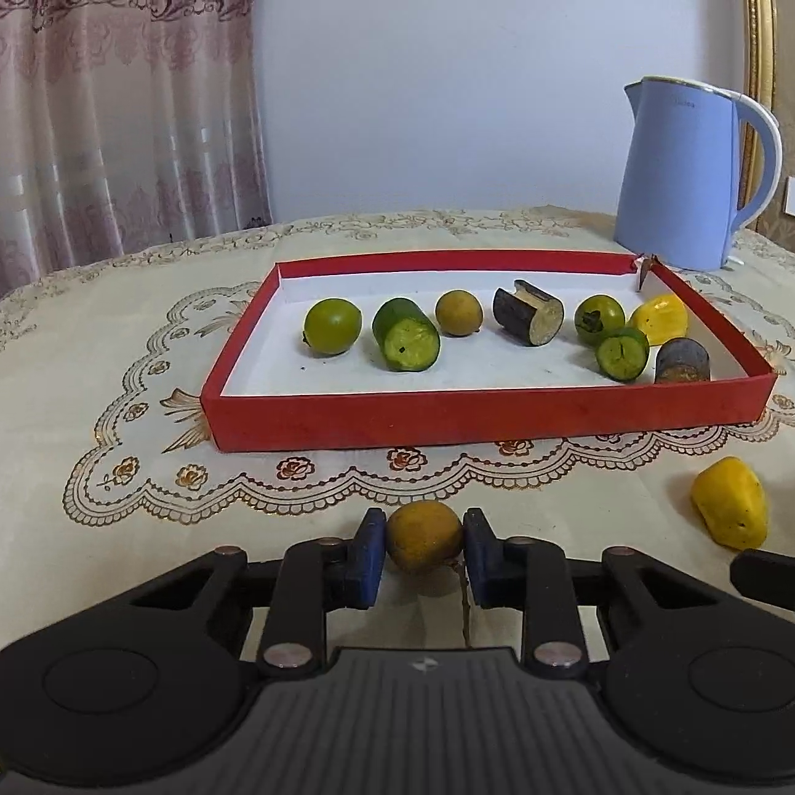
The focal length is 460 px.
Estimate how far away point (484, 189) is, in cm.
109.5
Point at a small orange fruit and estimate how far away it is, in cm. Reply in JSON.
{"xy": [423, 536], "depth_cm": 13.4}
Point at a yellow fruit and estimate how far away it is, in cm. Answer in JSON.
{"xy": [731, 510], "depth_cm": 15.9}
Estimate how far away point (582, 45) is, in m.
0.781
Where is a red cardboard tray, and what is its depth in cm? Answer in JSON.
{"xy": [488, 415], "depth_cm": 20.8}
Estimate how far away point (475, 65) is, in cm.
89.0
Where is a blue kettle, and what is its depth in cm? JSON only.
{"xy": [683, 184], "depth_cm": 41.8}
